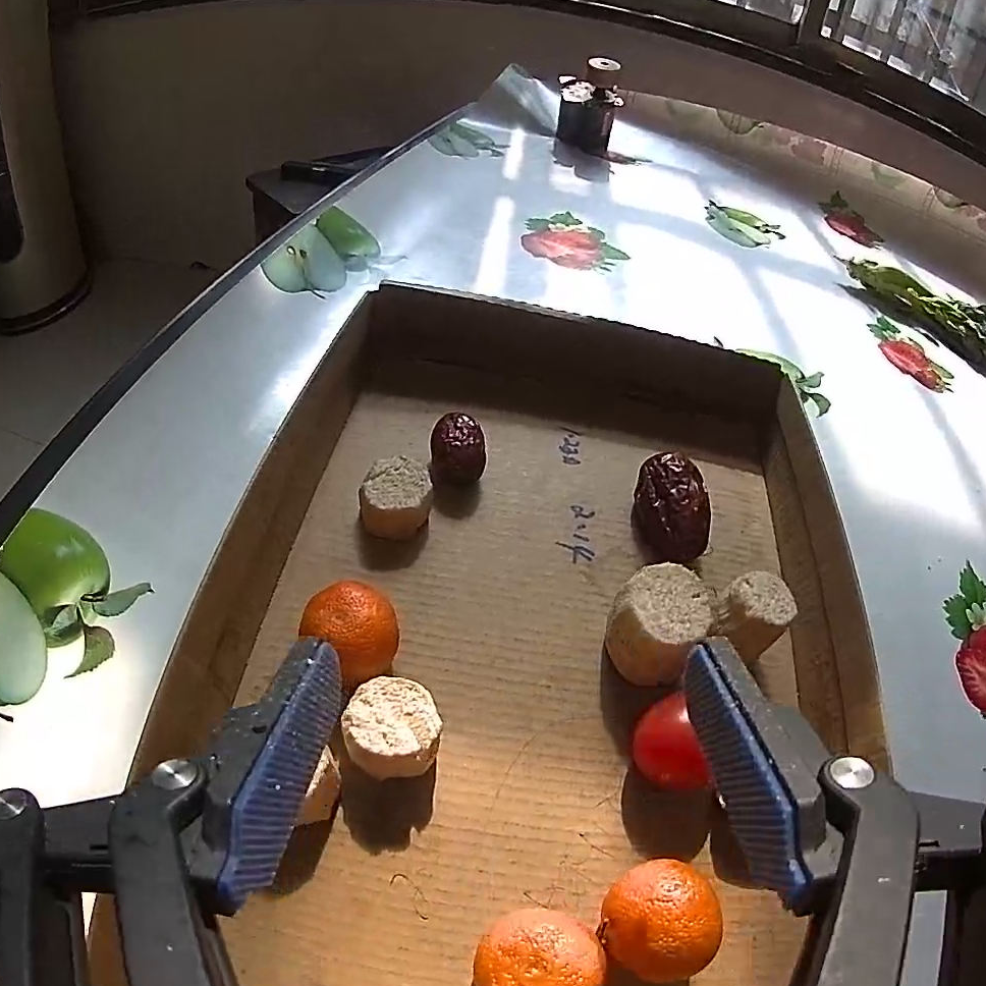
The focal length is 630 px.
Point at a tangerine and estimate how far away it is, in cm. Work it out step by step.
Location: (349, 614)
Endpoints: (321, 589), (389, 670)
Apparent size = sqrt((389 - 321)^2 + (670 - 589)^2) = 106 px
Real size ≈ 3.1 cm
Distance from the camera = focal length * real size / apparent size = 630 * 3.1 / 106 = 18.4 cm
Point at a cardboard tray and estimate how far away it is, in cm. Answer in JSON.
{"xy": [349, 960], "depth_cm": 12.7}
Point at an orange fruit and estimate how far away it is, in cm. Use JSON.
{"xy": [660, 932], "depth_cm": 11.8}
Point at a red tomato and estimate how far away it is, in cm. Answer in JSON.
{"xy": [666, 753], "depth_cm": 15.9}
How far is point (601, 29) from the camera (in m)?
0.98
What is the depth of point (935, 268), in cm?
54.4
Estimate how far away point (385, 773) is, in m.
0.16
